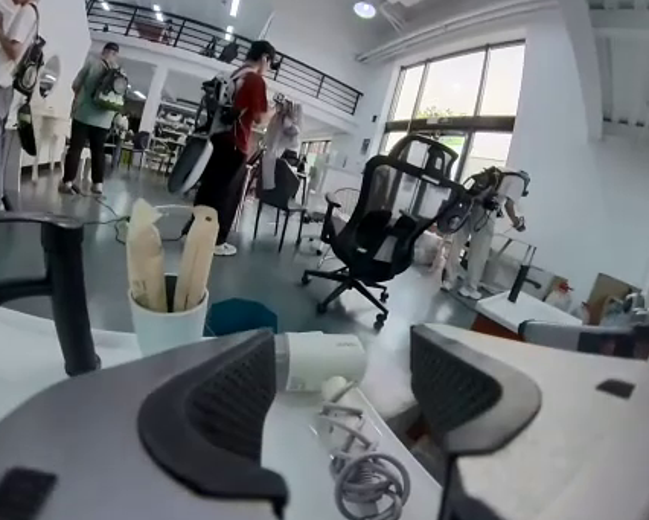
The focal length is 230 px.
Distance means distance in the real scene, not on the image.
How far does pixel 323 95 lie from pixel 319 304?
6091 mm

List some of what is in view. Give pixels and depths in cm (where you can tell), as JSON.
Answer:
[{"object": "hair dryer", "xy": [317, 362], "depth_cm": 28.1}, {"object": "cord", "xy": [364, 484]}]

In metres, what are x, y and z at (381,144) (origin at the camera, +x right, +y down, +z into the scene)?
(1.539, -3.121, 5.544)

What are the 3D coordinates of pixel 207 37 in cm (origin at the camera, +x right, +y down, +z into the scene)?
(-281.9, -487.3, 343.0)

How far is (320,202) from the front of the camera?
2116mm

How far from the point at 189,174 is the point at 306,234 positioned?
5.608 ft

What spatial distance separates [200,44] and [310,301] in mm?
5730

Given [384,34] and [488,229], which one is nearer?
[488,229]

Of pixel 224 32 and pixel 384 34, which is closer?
pixel 224 32

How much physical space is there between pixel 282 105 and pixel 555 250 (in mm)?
3690

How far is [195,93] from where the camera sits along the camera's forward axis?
399.2 cm

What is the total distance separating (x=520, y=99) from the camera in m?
2.40

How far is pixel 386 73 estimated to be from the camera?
4950 millimetres

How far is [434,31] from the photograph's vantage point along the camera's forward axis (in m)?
3.17

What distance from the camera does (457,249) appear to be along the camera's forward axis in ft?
7.29

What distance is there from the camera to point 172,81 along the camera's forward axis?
359.4cm

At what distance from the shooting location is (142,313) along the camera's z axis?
0.18 meters

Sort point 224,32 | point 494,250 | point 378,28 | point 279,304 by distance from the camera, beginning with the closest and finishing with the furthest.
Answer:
point 279,304 → point 494,250 → point 224,32 → point 378,28
